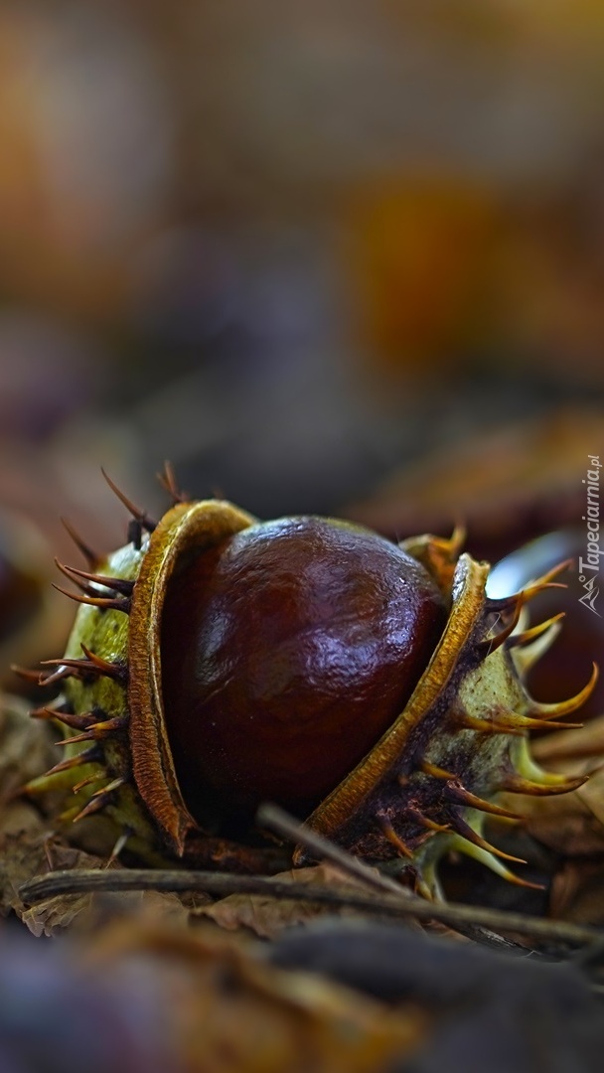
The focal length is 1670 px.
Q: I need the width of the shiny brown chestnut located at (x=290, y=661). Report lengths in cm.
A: 3 centimeters
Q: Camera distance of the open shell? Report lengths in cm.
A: 18 centimeters
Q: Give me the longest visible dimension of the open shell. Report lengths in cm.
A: 6 centimeters
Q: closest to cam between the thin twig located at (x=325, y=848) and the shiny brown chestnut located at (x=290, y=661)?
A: the thin twig
